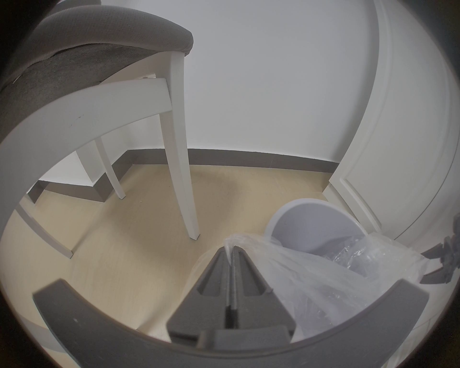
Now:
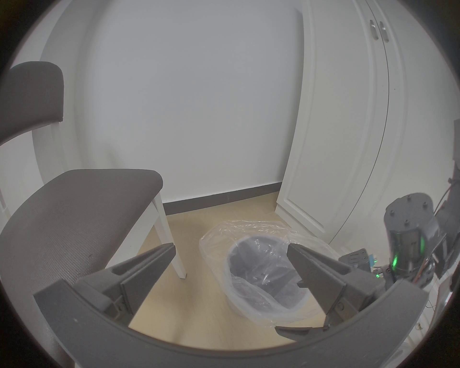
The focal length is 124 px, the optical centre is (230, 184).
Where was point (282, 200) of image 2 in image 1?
[338, 179]
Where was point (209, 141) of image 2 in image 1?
[264, 82]
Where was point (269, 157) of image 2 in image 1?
[330, 125]
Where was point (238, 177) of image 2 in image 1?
[289, 139]
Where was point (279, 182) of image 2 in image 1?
[335, 163]
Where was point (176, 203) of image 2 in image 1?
[209, 151]
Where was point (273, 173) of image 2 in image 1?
[330, 147]
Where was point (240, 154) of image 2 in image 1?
[299, 109]
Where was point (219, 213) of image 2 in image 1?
[257, 176]
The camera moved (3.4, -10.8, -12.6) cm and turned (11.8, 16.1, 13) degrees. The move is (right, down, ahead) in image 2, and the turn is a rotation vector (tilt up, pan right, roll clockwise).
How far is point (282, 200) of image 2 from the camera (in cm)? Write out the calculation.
In image 1: (338, 179)
Lens distortion: too large to triangulate
Estimated depth ≈ 71.7 cm
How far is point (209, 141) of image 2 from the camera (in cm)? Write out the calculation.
In image 1: (264, 82)
Lens distortion: too large to triangulate
Estimated depth ≈ 61.9 cm
